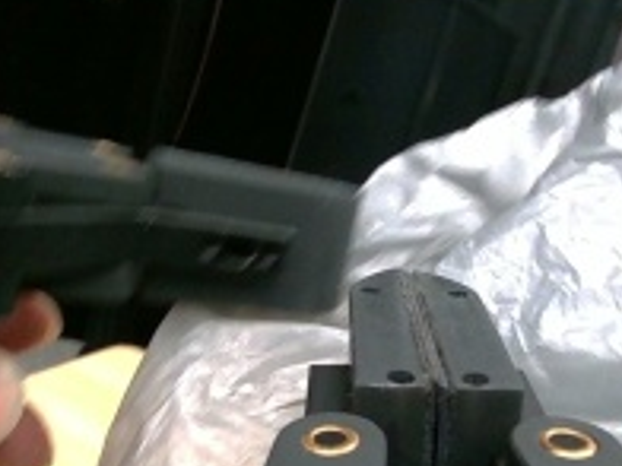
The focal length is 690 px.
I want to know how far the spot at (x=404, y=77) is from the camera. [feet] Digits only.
5.1
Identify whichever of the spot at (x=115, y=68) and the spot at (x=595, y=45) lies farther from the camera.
spot at (x=595, y=45)
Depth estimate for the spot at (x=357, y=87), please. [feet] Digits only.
5.2
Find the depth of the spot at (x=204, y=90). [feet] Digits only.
5.0
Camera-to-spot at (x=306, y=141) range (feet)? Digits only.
5.5
